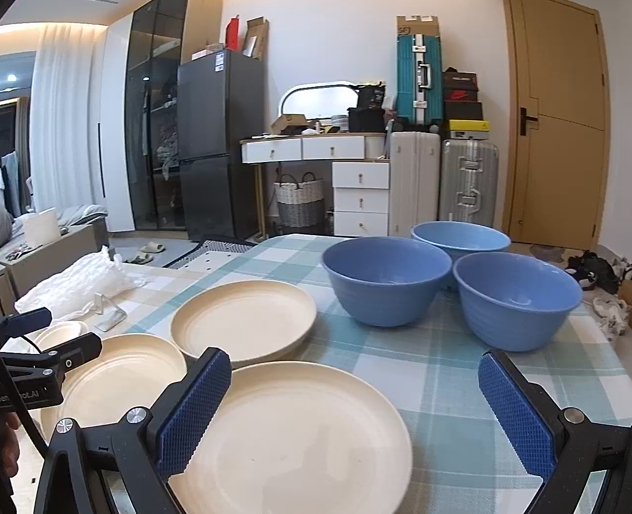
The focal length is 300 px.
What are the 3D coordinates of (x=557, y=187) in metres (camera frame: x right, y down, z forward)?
(1.998, -0.621, 1.875)

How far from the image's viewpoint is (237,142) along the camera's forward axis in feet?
7.177

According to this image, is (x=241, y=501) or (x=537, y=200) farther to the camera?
(x=537, y=200)

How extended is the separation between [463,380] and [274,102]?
8.762ft

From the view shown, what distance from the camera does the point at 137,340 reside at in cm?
34.0

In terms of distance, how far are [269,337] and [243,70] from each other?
7.935 ft

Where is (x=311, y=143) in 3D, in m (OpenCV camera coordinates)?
(-0.044, -0.760, 1.918)

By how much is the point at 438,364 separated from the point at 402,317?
0.245 ft

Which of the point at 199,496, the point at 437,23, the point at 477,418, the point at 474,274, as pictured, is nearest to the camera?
the point at 199,496

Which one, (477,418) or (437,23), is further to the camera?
(437,23)

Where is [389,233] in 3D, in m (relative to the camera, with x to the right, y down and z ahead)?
(0.488, -0.160, 1.977)

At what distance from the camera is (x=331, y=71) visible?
2.167 metres

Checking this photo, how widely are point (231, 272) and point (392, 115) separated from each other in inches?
68.25

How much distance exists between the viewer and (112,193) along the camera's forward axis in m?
2.857

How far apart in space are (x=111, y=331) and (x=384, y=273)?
58.5 centimetres

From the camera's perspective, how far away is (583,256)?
57.83 inches

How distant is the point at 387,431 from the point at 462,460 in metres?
0.075

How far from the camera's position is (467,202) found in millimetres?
1698

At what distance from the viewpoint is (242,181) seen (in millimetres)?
2320

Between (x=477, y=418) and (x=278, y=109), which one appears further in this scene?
(x=278, y=109)

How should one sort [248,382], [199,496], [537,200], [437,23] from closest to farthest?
1. [199,496]
2. [248,382]
3. [437,23]
4. [537,200]

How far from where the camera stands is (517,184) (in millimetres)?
2012

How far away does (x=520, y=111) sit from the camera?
1.799 metres
